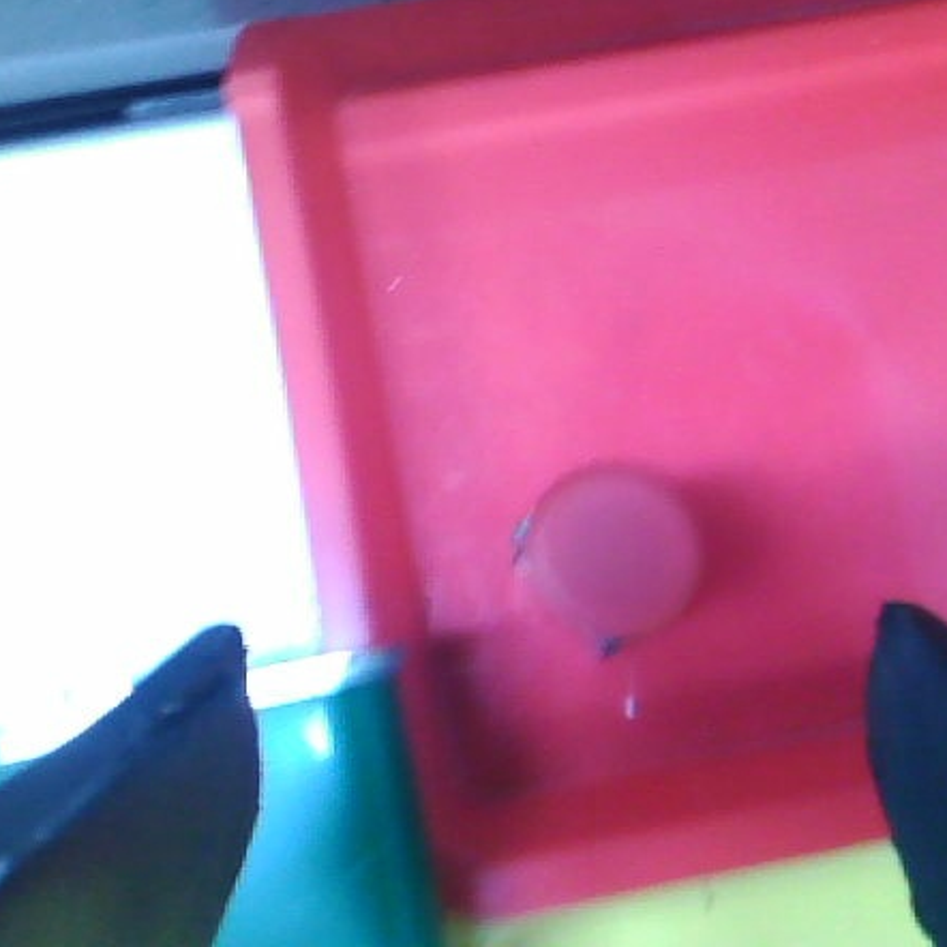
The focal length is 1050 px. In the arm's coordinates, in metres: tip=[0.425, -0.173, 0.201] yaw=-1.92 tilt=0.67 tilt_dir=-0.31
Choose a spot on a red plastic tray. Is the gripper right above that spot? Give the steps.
Red plastic tray: at (849, 230)
Going straight down, the gripper lands at: (592, 724)
Error right in the image ≈ 0.082 m
Error up in the image ≈ 0.138 m
Image right, in the arm's axes = (cos(yaw), sin(yaw)) = (cos(-1.92), sin(-1.92)) = (-0.342, -0.940)
Image up, in the arm's axes = (-sin(yaw), cos(yaw)) = (0.940, -0.342)
Move = error right * image right + error up * image up = 0.082 * (-0.342, -0.940) + 0.138 * (0.940, -0.342) = (0.102, -0.124) m
Target = tip + move = (0.425, -0.173) + (0.102, -0.124) = (0.527, -0.297) m
Distance to move = sqrt(0.102^2 + (-0.124)^2) = 0.161 m
Lined up (within 0.02 m)? 0.161 >= 0.02, so no
